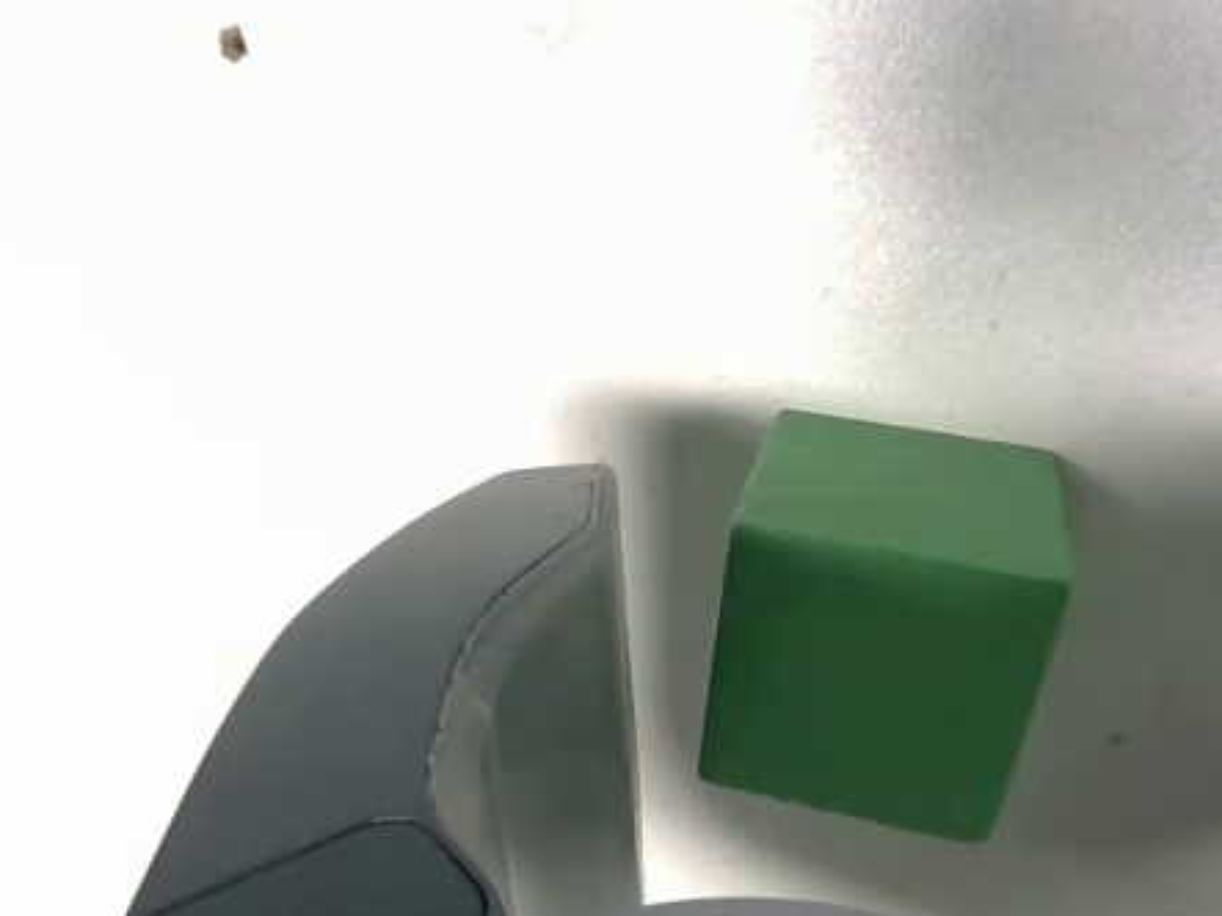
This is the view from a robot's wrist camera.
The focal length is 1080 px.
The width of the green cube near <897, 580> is 3.9 cm.
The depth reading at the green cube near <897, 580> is 12.5 cm.
